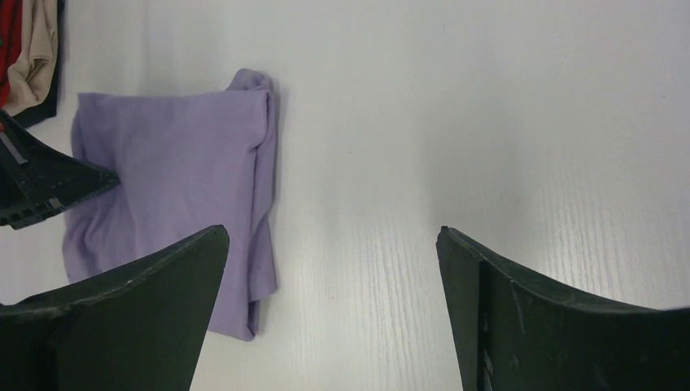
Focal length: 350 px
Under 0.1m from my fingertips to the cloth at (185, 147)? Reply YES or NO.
NO.
